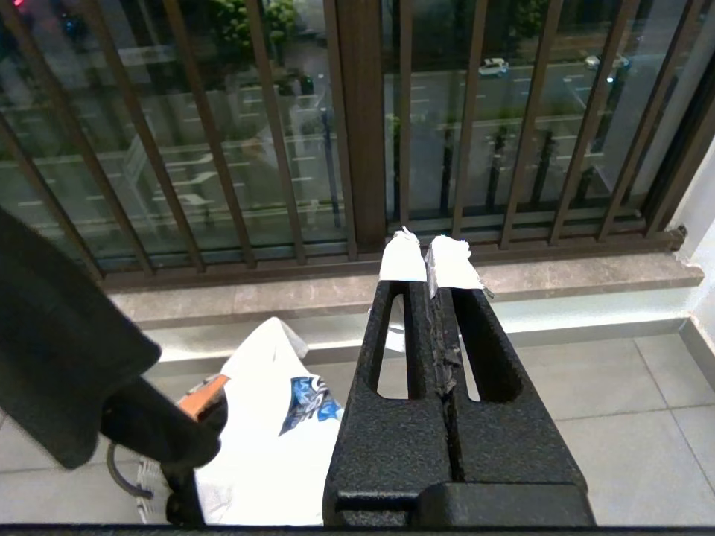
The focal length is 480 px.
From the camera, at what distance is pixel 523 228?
1.233 metres

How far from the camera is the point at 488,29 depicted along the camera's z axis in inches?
34.24

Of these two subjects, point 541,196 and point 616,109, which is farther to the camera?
point 541,196

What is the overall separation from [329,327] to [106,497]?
0.704 meters

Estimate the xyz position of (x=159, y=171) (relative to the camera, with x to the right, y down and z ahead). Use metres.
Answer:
(-0.425, -0.210, 1.067)

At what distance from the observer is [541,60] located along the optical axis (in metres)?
0.898

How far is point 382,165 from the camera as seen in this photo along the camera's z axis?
1.072m

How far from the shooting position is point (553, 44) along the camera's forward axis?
34.98 inches

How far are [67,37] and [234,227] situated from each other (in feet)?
1.632

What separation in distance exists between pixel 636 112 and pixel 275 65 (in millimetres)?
771

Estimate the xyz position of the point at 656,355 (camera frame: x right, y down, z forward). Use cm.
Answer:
(88.1, 25.7, 135.9)

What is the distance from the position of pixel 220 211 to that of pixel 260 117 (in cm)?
28.2

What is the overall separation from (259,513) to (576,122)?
1.001m

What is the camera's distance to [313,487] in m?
0.849

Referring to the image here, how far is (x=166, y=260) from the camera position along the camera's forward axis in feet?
4.228

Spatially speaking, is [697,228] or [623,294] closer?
[697,228]

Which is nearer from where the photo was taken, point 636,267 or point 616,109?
point 616,109

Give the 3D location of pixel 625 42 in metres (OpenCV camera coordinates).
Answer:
(0.519, -0.436, 0.897)

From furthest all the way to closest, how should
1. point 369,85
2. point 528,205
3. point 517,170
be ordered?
point 528,205 > point 517,170 > point 369,85

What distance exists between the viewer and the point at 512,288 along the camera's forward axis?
122.6 cm

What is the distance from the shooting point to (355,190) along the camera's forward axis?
43.99 inches

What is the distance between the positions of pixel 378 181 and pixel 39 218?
2.635 feet

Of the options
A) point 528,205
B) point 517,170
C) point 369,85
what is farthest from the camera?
point 528,205
